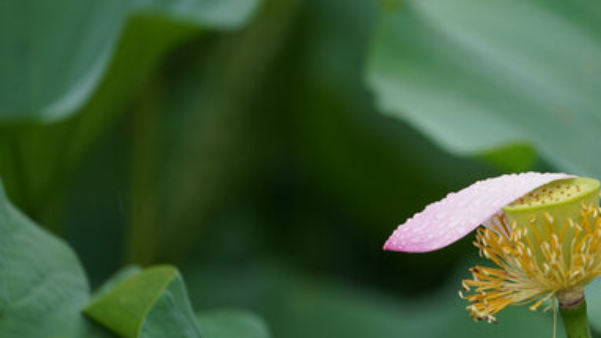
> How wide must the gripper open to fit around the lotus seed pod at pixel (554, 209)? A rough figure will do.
3 centimeters.
